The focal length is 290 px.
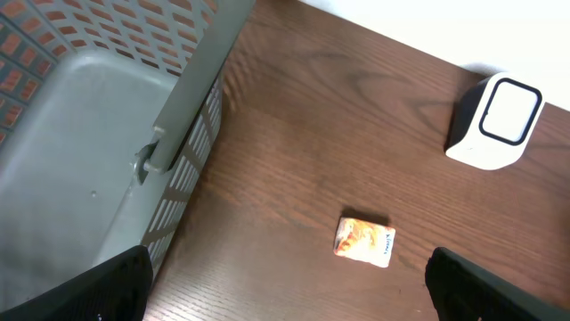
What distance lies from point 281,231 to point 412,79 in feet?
1.089

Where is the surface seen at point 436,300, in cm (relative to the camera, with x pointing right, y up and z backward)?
(4.7, -4.4, -9.0)

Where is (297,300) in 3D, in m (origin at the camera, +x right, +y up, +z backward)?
(0.014, -0.192, -0.398)

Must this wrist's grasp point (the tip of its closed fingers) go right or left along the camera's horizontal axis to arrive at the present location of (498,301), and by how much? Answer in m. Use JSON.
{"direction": "right", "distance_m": 0.049}

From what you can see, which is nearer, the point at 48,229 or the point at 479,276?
the point at 479,276

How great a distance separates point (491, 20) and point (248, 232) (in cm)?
44.6

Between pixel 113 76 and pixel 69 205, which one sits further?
pixel 113 76

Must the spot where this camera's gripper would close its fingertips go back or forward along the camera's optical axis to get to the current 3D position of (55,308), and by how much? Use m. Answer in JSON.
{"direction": "back", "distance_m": 0.036}

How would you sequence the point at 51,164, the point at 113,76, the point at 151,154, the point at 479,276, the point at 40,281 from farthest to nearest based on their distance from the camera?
the point at 113,76, the point at 51,164, the point at 40,281, the point at 151,154, the point at 479,276

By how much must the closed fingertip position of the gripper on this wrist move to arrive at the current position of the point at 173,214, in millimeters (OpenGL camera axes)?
(-115, -20, -197)

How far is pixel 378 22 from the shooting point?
18.83 inches

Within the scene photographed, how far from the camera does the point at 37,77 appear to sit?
1.208 ft

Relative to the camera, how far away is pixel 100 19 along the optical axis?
0.329 metres

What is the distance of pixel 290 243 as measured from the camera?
16.21 inches

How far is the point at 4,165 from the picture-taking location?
0.365 meters

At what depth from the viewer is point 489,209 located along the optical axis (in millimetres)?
455

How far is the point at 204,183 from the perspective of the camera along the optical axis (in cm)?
41.5

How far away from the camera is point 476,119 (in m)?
0.405

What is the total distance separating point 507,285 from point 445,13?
0.453 metres

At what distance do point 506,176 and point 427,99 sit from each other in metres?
0.180

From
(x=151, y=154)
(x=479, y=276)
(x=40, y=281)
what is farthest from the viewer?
(x=40, y=281)

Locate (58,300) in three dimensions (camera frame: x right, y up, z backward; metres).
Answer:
(-0.049, -0.030, -0.062)

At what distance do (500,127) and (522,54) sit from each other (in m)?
0.126

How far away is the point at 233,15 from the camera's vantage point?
0.174 meters

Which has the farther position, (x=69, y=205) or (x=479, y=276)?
(x=69, y=205)

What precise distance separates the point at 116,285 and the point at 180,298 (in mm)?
350

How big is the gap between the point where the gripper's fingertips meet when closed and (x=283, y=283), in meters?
0.334
